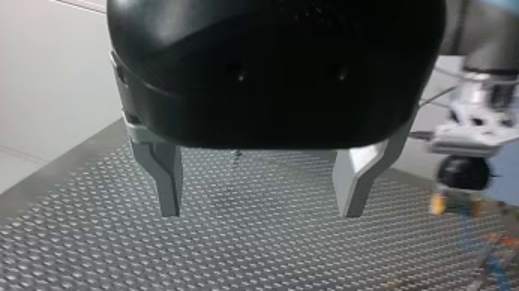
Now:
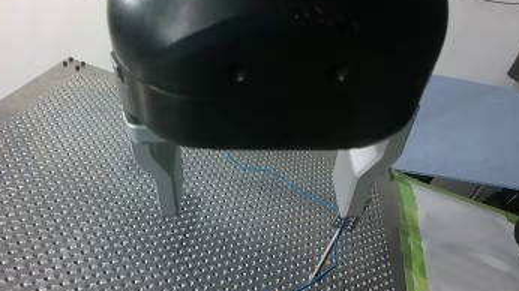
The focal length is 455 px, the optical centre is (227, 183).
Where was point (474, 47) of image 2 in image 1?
out of view
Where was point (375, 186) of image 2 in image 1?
[504, 230]
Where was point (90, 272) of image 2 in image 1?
out of view
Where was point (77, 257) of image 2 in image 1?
out of view
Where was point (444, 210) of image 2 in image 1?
out of view
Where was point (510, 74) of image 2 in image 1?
out of view
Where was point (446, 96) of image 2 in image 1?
out of view
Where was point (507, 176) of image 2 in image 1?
out of view
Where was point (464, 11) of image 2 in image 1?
out of view
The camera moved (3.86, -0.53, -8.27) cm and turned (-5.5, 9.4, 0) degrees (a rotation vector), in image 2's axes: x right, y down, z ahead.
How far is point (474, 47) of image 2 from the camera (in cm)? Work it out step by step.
Match in image 1: out of view, so can't triangulate
Depth ~ 151.6 cm
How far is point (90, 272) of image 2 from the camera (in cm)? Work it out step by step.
Match in image 1: out of view, so can't triangulate
Depth ~ 59.8 cm
